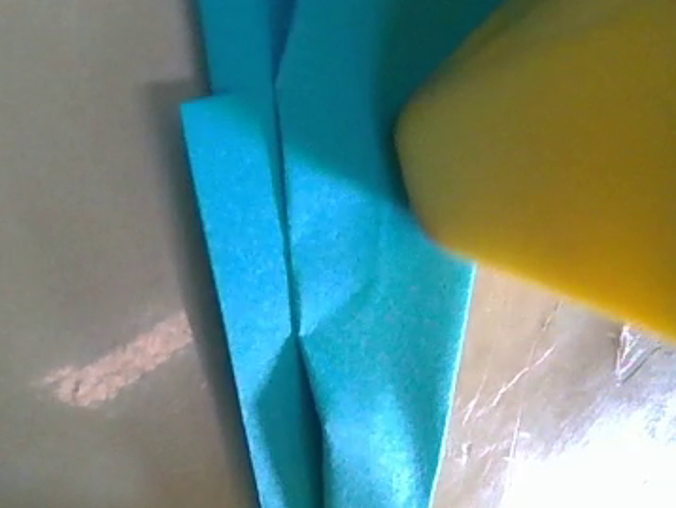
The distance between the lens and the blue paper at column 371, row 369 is 8.0 centimeters.
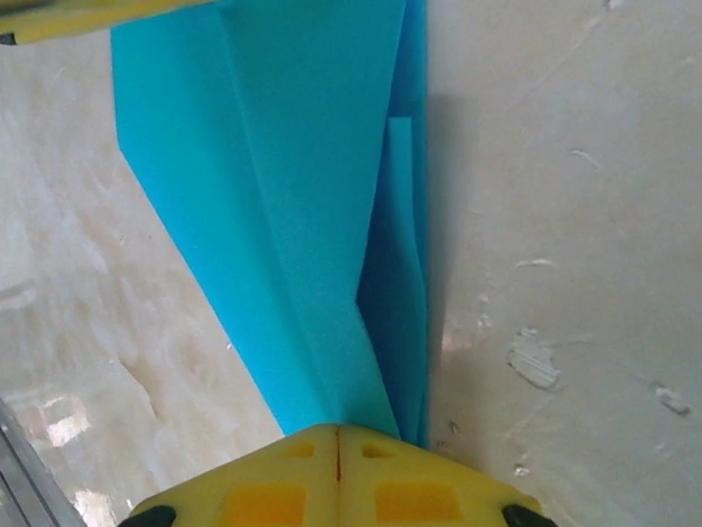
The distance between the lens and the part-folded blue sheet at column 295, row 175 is 9.3 centimeters.
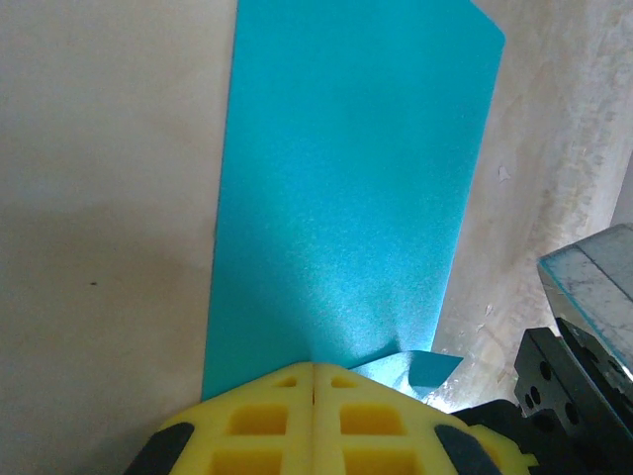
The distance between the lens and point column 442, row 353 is 16.4 centimeters.
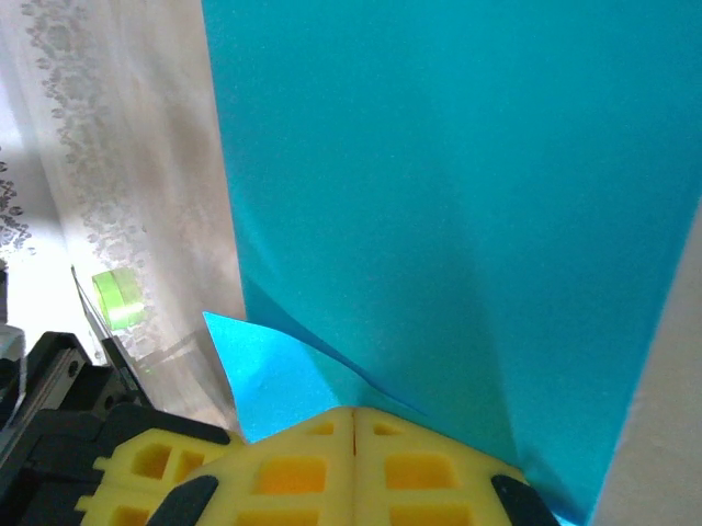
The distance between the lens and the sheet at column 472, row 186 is 5.8 centimeters.
